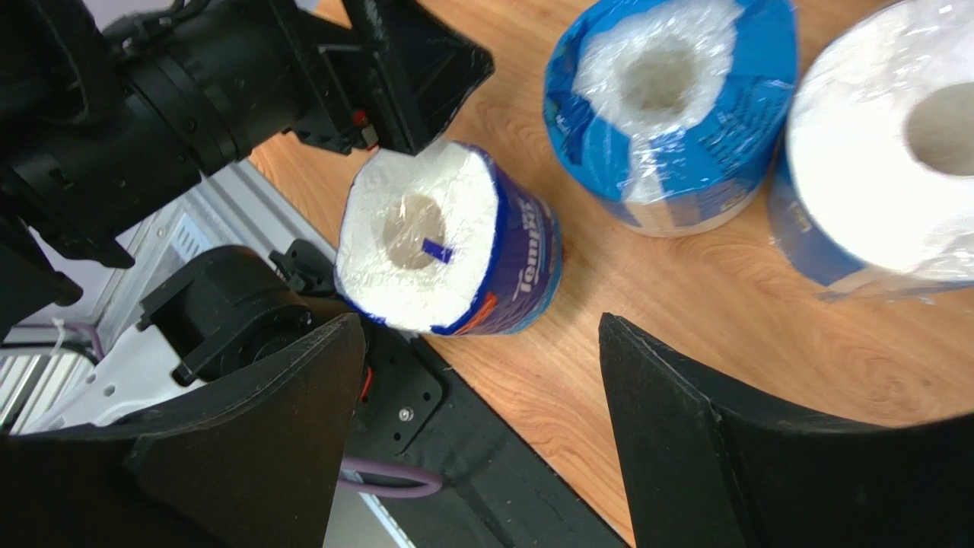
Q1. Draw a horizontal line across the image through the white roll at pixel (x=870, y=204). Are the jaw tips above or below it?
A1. below

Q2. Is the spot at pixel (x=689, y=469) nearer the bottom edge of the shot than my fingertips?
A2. yes

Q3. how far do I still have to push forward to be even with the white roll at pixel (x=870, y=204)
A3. 5.2 cm

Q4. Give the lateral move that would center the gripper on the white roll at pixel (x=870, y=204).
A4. 14.4 cm to the right

